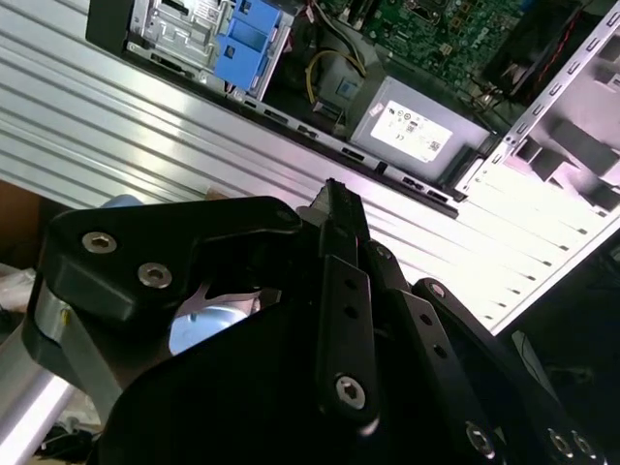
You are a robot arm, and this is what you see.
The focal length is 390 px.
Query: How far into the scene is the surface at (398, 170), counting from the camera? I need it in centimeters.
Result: Roughly 43.0 cm from the viewpoint.
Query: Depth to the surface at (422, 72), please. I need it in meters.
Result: Around 0.512 m.
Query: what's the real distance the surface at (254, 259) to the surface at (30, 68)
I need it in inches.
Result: Around 25.5 in, point to point.
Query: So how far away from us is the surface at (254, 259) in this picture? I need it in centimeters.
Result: Approximately 11.1 cm.
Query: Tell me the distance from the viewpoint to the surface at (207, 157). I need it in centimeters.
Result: It's 62.5 cm away.
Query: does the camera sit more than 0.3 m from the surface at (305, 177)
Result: yep
